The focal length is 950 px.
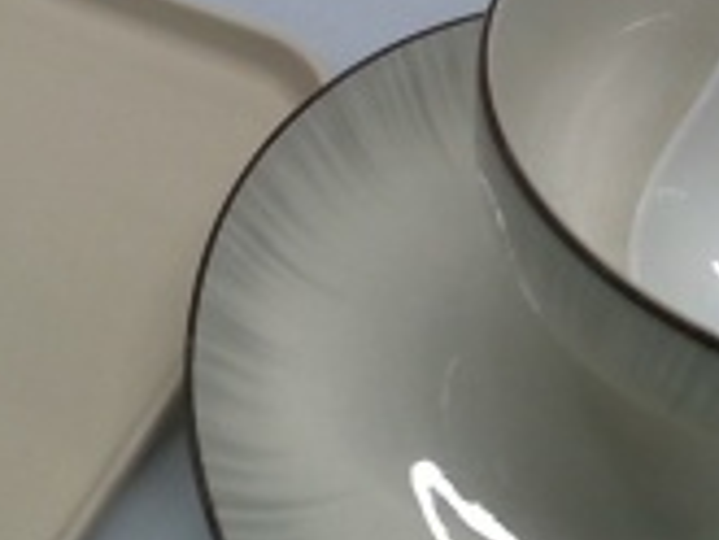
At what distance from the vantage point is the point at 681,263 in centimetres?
18.6

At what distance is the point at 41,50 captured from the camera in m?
0.26

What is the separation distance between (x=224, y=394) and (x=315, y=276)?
0.127ft

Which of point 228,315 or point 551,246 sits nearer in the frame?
point 551,246

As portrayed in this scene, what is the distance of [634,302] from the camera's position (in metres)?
0.14

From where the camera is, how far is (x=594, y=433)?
0.20m

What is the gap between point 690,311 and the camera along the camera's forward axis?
182mm

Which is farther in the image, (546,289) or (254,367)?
(254,367)

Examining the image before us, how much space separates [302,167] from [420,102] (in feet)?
0.12

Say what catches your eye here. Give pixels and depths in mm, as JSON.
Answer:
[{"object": "plate", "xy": [424, 420], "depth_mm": 198}]

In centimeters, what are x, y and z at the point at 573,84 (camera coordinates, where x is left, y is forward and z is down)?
(-4.3, 19.0, -3.8)

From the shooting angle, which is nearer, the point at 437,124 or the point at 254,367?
the point at 254,367

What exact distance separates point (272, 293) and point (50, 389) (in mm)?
54

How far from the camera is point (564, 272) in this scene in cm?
14.4

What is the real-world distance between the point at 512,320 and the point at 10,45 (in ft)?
0.52

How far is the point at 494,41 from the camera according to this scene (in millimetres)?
164

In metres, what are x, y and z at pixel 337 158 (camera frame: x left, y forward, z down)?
(0.005, 0.215, -0.026)

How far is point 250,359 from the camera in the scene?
0.627ft
